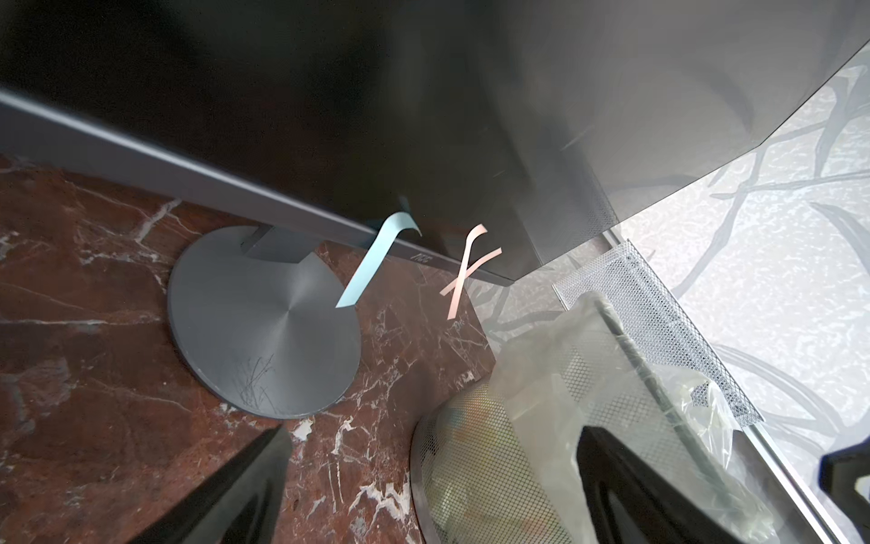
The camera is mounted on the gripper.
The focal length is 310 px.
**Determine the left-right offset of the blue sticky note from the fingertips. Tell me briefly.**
1.9 centimeters left, approximately.

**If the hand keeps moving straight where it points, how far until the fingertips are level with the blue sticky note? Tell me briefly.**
About 10.8 centimeters along the axis.

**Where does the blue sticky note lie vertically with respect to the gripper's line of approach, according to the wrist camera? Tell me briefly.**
Target offset 3.2 centimeters up.

